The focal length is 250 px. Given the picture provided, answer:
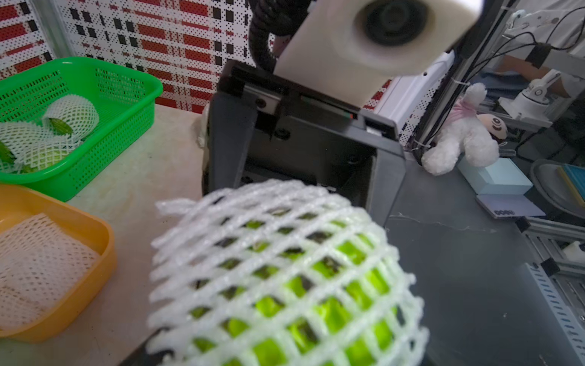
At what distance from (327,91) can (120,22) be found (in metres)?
0.761

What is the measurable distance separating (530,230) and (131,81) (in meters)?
1.033

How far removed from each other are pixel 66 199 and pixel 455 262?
0.758 m

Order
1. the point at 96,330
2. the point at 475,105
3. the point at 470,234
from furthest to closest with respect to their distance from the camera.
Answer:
the point at 475,105, the point at 470,234, the point at 96,330

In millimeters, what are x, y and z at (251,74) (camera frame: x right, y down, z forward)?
(-20, -50, 128)

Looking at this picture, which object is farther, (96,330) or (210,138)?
(96,330)

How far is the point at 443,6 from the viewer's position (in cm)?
7.4

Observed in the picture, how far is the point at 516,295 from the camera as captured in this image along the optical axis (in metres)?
0.494

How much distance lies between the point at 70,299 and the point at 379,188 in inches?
15.46

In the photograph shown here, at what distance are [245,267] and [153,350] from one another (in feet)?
0.103

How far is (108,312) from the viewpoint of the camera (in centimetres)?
35.3

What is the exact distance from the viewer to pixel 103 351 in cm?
32.0

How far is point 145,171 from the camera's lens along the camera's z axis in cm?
54.3

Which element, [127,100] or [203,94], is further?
[203,94]

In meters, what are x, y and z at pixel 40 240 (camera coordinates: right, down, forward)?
(-0.395, 0.085, 0.383)

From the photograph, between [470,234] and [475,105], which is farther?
[475,105]

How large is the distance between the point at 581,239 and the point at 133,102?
3.835 feet

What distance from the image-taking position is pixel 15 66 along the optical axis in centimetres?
60.2

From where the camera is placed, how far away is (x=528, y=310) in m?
0.474

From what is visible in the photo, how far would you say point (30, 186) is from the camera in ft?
1.284

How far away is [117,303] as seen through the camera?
36.3cm

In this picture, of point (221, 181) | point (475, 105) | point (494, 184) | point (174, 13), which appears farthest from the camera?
point (475, 105)

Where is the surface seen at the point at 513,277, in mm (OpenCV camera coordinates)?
(451, 183, 522)
